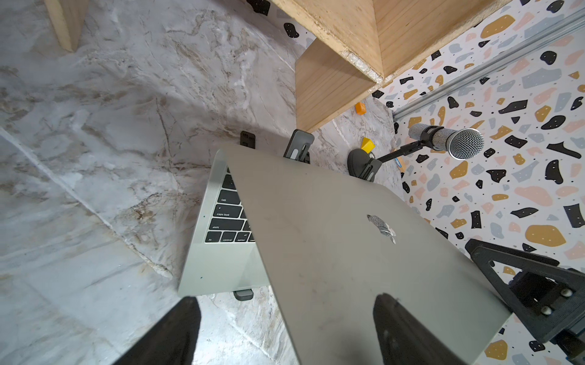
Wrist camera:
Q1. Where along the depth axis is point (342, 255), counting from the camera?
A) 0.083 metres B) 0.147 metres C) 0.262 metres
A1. B) 0.147 metres

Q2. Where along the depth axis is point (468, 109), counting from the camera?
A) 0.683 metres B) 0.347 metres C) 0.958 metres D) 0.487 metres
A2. A) 0.683 metres

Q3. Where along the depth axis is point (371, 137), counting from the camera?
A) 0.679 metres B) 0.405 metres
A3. A) 0.679 metres

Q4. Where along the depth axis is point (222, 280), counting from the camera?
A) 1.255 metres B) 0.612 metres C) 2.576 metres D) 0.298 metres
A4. D) 0.298 metres

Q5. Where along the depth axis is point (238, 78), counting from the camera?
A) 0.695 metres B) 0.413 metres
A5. B) 0.413 metres

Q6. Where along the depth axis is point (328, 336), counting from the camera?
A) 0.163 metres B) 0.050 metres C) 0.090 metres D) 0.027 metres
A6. C) 0.090 metres

